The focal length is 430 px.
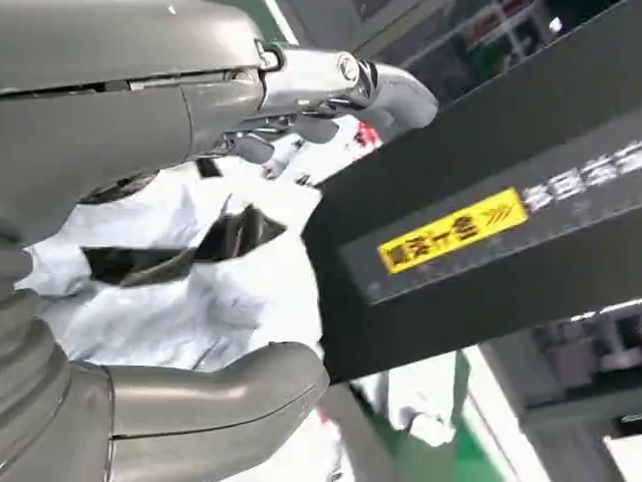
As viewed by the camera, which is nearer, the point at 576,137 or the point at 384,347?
the point at 576,137

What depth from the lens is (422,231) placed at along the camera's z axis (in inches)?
10.85

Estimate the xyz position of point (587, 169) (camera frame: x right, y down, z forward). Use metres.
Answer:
(0.142, -0.038, 0.227)

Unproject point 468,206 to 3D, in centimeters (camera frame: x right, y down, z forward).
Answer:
(8.9, -2.1, 25.9)

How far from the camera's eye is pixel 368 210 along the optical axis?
11.28 inches

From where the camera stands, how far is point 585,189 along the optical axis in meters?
0.230

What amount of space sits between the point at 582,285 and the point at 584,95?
106mm

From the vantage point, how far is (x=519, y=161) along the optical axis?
239 millimetres

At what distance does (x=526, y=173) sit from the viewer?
0.786ft

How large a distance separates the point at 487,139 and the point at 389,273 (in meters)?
0.106

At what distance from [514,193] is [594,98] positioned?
0.061 m

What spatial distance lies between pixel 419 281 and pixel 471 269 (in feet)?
0.115

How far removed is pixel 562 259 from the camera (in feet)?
0.809

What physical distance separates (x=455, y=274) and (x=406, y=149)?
0.086m

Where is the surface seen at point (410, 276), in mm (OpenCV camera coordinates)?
(60, 24, 289)

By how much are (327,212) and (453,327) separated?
116 mm

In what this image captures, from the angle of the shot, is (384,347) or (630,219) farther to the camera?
(384,347)

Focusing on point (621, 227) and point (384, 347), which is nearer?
point (621, 227)

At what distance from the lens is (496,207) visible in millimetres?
252

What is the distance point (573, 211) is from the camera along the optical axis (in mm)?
236

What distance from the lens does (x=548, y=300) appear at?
258 millimetres
